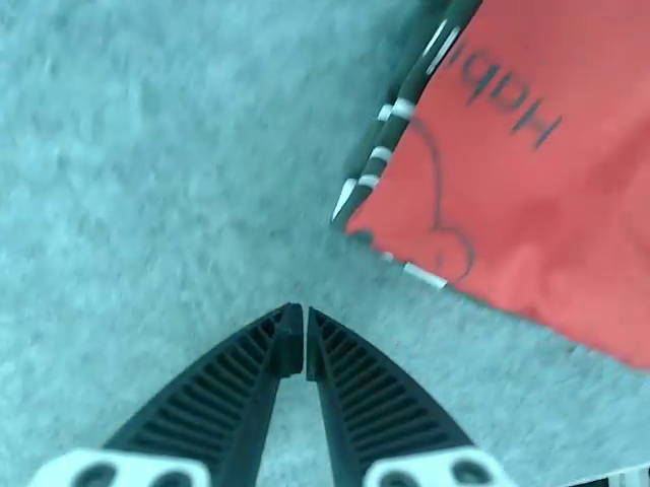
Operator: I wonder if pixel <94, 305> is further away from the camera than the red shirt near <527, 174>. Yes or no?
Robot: yes
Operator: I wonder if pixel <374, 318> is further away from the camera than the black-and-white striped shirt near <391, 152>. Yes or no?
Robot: yes
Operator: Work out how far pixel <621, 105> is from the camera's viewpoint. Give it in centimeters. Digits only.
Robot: 18.2
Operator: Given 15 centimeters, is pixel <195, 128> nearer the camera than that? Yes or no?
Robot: no
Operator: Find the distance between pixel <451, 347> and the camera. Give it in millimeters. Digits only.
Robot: 263
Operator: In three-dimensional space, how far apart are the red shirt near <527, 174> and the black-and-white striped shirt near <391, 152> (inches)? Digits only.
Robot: 2.2
